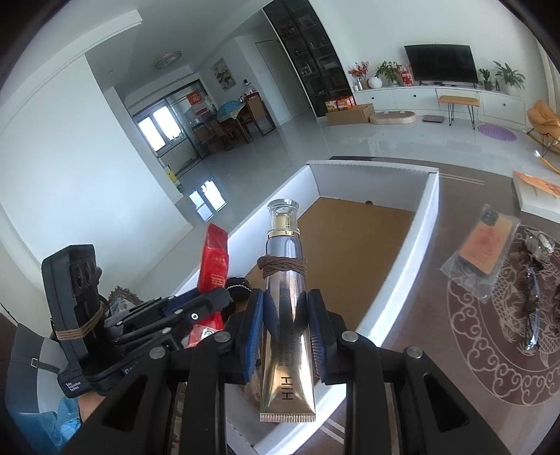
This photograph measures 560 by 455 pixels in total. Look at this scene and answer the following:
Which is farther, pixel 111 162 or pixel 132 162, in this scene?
pixel 132 162

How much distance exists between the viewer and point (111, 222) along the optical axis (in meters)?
1.423

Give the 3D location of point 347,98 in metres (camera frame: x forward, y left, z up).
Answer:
(2.405, -0.876, 1.955)

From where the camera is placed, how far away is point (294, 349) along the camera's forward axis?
0.314 feet

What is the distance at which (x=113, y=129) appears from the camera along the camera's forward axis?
3.871 ft

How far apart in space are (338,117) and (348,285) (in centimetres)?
295.6

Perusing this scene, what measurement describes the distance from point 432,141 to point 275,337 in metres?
2.234

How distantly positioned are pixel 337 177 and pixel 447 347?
0.409 metres

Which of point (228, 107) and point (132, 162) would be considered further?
point (228, 107)

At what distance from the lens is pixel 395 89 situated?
195.7cm

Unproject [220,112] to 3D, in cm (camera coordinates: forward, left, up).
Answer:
(389.4, 134.9, 272.6)

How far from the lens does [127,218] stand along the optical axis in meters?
1.530

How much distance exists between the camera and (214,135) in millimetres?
4368

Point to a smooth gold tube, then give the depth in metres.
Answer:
(285, 315), 0.105 metres

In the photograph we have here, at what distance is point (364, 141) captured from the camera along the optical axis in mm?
2040

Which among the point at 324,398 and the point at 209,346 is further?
the point at 324,398

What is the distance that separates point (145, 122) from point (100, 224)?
4.054 metres

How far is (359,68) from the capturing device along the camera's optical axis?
2.148m
